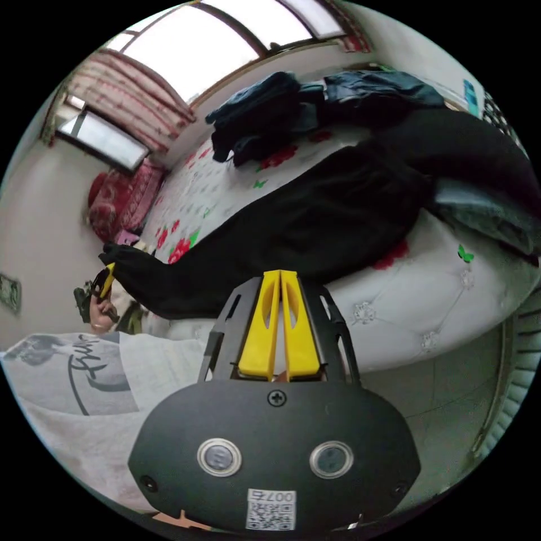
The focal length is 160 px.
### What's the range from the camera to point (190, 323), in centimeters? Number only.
37.7

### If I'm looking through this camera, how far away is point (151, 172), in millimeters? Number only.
1204

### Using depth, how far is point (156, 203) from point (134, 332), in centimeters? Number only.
125.5

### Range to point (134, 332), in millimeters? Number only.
557

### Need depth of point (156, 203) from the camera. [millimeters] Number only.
1195

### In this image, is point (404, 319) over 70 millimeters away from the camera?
Yes.

